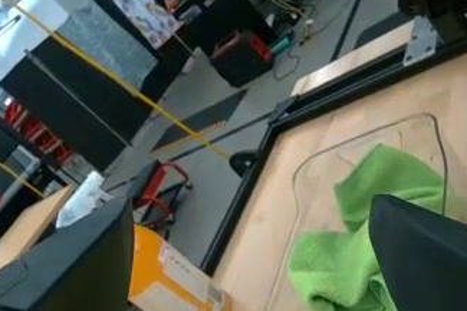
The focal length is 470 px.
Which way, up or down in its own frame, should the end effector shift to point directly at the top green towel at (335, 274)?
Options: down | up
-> down
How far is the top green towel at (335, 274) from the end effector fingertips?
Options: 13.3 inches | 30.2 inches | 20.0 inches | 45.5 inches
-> 13.3 inches
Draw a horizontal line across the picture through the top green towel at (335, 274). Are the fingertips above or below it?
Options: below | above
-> above
